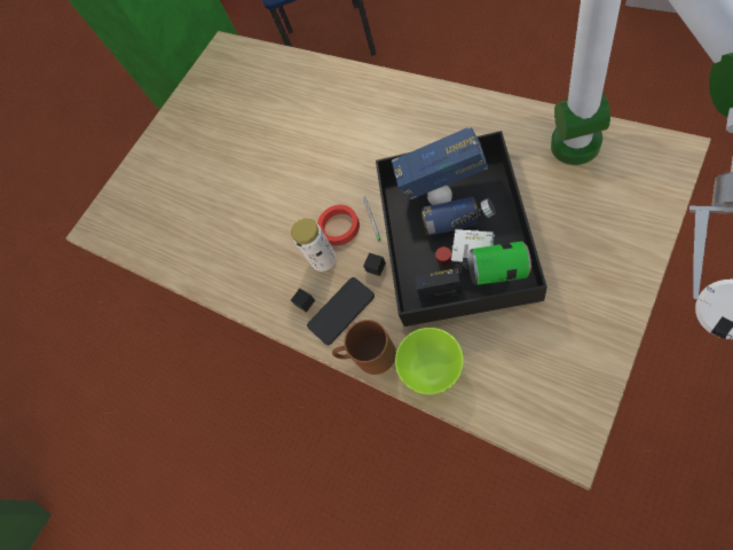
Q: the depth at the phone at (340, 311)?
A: 119.2 cm
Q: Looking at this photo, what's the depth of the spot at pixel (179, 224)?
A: 141.2 cm
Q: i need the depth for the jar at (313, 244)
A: 113.5 cm
